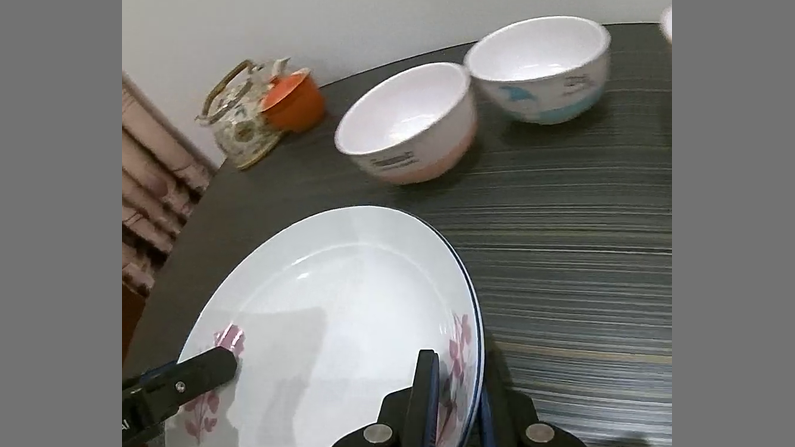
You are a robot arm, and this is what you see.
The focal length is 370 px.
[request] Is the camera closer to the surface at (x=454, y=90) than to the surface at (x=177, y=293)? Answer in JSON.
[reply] {"result": true}
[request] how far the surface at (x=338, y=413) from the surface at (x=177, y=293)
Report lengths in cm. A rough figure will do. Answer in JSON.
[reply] {"result_cm": 40}
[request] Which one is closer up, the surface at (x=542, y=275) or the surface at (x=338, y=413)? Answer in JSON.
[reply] {"result": "surface at (x=338, y=413)"}
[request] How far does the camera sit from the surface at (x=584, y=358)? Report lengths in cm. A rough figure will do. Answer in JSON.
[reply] {"result_cm": 16}
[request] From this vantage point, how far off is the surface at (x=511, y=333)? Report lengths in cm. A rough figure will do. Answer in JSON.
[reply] {"result_cm": 19}
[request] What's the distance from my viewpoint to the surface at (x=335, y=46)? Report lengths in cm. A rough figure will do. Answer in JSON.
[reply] {"result_cm": 51}
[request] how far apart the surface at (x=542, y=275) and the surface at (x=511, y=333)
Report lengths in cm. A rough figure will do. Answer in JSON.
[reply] {"result_cm": 4}
